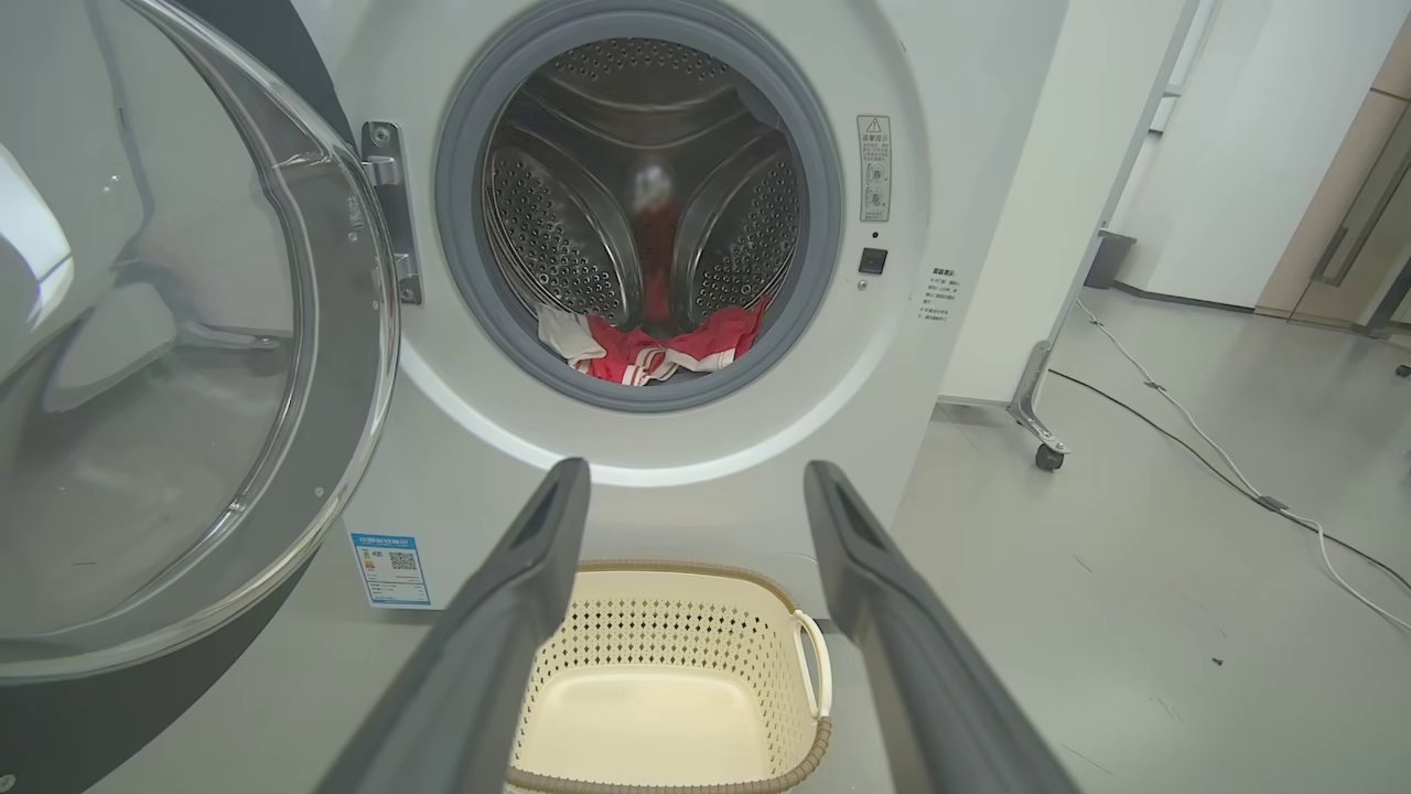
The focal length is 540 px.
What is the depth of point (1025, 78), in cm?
38.5
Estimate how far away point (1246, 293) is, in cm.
270.7
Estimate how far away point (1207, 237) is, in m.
2.570
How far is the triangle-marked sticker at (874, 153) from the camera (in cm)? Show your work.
Physical span ≈ 7.9 cm
Opposite edges: (873, 114), (877, 221)
Apparent span = √((877 - 873)² + (221 - 114)²) = 107 px
Distance from the camera = focal length · physical span / apparent span = 540 · 7.9 / 107 = 39.9 cm
